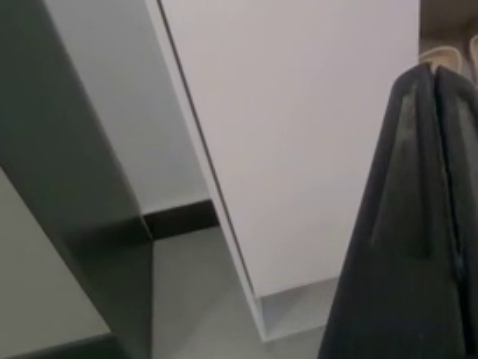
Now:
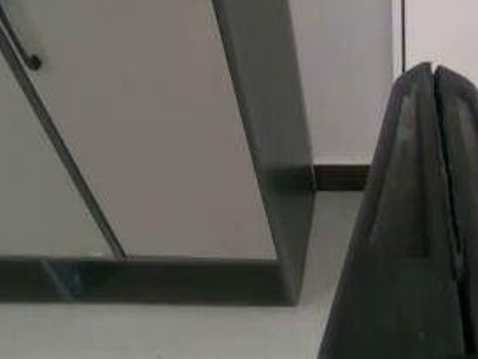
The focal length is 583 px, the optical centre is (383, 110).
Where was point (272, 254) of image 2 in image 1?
[102, 328]
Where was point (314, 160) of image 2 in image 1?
[141, 209]
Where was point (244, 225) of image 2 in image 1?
[62, 304]
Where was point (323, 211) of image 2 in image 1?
[163, 261]
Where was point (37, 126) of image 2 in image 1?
out of view
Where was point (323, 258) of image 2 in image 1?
[170, 312]
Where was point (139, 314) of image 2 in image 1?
out of view
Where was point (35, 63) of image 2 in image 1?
out of view
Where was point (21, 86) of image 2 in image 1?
out of view
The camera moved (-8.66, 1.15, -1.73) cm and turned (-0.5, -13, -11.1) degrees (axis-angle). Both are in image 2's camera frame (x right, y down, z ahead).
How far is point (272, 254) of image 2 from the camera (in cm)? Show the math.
Same point in image 1: (102, 328)
Lens distortion: small
Without the rotation = (102, 328) rotated by (0.5, 13, 11.1) degrees = (219, 263)
Parallax in x = 219 - 272 = -53 px
Pixels from centre = 219 - 383 = -164 px
Depth = (focal length * move right - pixels from centre * move ahead) / parallax = (583 * (-8.66) - (-164) * (-1.73)) / (-53) = (-5048.78 - 283.72) / (-53) = -5332.5 / (-53) = 100.6 cm
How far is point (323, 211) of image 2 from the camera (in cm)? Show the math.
Same point in image 1: (163, 261)
Lens distortion: small
Without the rotation = (163, 261) rotated by (0.5, 13, 11.1) degrees = (282, 217)
Parallax in x = 282 - 323 = -41 px
Pixels from centre = 282 - 383 = -101 px
Depth = (focal length * move right - pixels from centre * move ahead) / parallax = (583 * (-8.66) - (-101) * (-1.73)) / (-41) = (-5048.78 - 174.73) / (-41) = -5223.51 / (-41) = 127.4 cm
